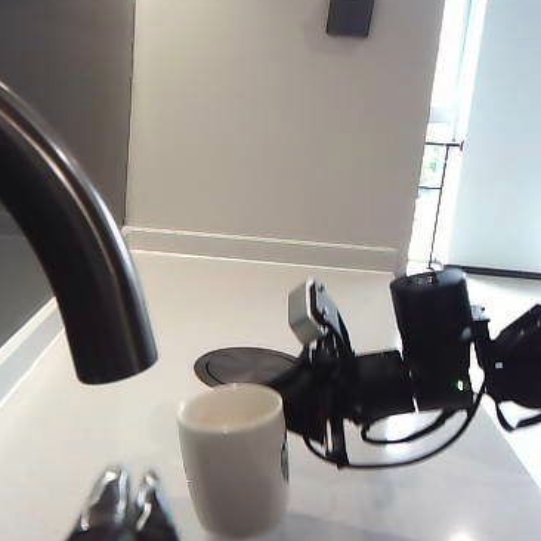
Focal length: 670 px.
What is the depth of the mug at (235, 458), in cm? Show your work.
Actual span: about 11.9 cm
Edges: (226, 384), (245, 535)
Span in pixels = sqrt((245 - 226)^2 + (535 - 384)^2) = 152 px
Depth = focal length * actual span / span in pixels = 670 * 11.9 / 152 = 52.5 cm
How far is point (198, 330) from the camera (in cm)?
102.4
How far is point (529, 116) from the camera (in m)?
3.502
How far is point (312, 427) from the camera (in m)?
0.592
